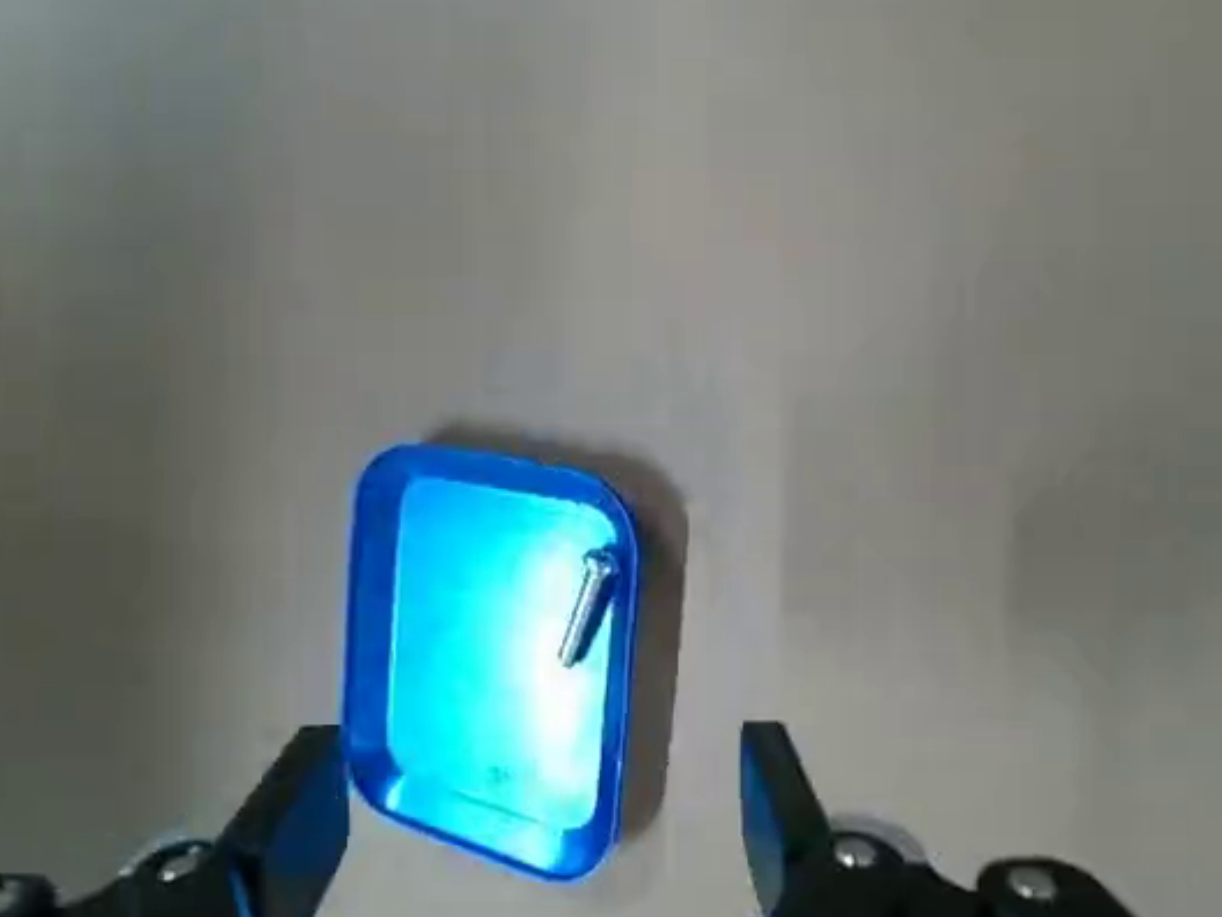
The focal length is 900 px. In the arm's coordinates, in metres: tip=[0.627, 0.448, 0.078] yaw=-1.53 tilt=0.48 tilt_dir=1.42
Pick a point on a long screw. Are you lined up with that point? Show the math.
Long screw: pixel (589, 607)
Going straight down, the gripper lands at: (705, 641)
Gap right in the picture ≈ -0.028 m
Gap up in the picture ≈ 0.008 m
Picture right, in the arm's axes = (cos(yaw), sin(yaw)) = (cos(-1.53), sin(-1.53)) = (0.041, -0.999)
Picture up, in the arm's axes = (-sin(yaw), cos(yaw)) = (0.999, 0.041)
Move = gap right × picture right + gap up × picture up = -0.028 × (0.041, -0.999) + 0.008 × (0.999, 0.041) = (0.007, 0.028) m
Target = tip + move = (0.627, 0.448) + (0.007, 0.028) = (0.634, 0.476) m
Length of the move = √(0.007² + 0.028²) = 0.029 m
Lined up (within 0.02 m)? 0.029 ≥ 0.02, so no
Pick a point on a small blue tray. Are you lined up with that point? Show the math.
Small blue tray: pixel (461, 661)
Going straight down, the gripper lands at: (705, 641)
Gap right in the picture ≈ -0.070 m
Gap up in the picture ≈ -0.012 m
Picture right, in the arm's axes = (cos(yaw), sin(yaw)) = (cos(-1.53), sin(-1.53)) = (0.041, -0.999)
Picture up, in the arm's axes = (-sin(yaw), cos(yaw)) = (0.999, 0.041)
Move = gap right × picture right + gap up × picture up = -0.070 × (0.041, -0.999) + (-0.012) × (0.999, 0.041) = (-0.015, 0.069) m
Target = tip + move = (0.627, 0.448) + (-0.015, 0.069) = (0.612, 0.517) m
Length of the move = √((-0.015)² + 0.069²) = 0.071 m
Lined up (within 0.02 m)? 0.071 ≥ 0.02, so no
